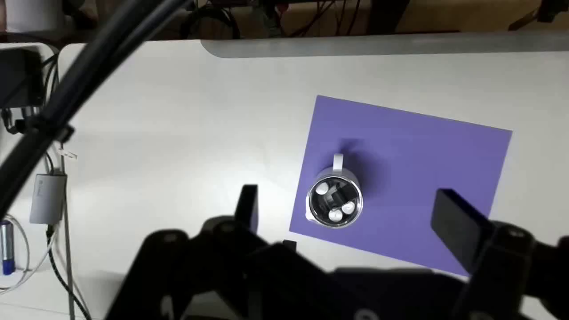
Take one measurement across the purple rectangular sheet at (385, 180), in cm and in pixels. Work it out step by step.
True size ≈ 32.6 cm
Edge pixels: (302, 162), (491, 203)
Size in pixels = √((491 − 302)² + (203 − 162)²) = 193 px
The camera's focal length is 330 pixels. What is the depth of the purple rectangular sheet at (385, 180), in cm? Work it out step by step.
Distance = focal length × true size / size in pixels = 330 × 32.6 / 193 = 55.7 cm
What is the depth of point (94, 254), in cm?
70.1
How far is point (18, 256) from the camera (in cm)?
73.5
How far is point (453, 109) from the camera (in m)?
0.543
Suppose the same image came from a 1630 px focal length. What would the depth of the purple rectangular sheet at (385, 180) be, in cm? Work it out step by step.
Distance = focal length × true size / size in pixels = 1630 × 32.6 / 193 = 275.3 cm
